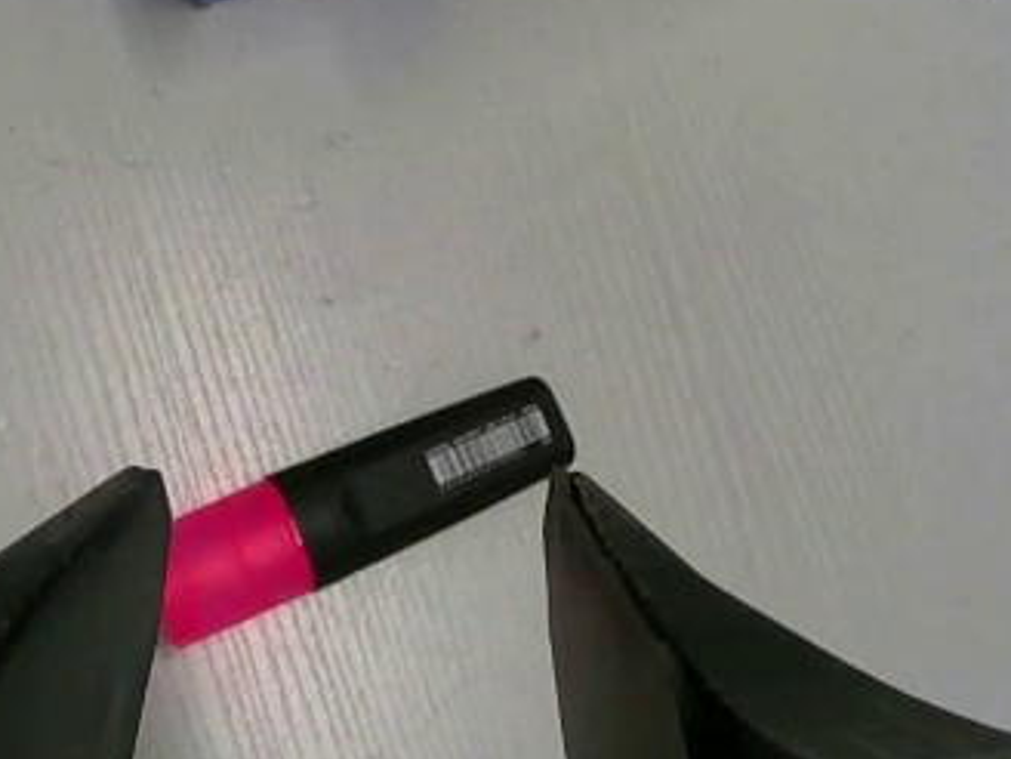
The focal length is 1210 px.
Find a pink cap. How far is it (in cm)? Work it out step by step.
Pixel: (241, 563)
Edges: (200, 509), (249, 619)
Size in the image = √((249 - 200)² + (619 - 509)²) = 120 px
Actual size ≈ 2.6 cm
Distance = focal length × actual size / size in the image = 1210 × 2.6 / 120 = 26.2 cm
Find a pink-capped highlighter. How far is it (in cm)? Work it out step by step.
Pixel: (331, 516)
Edges: (333, 455), (379, 556)
Size in the image = √((379 - 333)² + (556 - 455)²) = 111 px
Actual size ≈ 2.5 cm
Distance = focal length × actual size / size in the image = 1210 × 2.5 / 111 = 27.3 cm
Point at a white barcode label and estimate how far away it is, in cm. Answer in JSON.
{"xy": [510, 439], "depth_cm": 28.5}
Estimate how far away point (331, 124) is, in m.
0.302
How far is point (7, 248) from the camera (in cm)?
27.1
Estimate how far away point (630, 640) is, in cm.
9.7
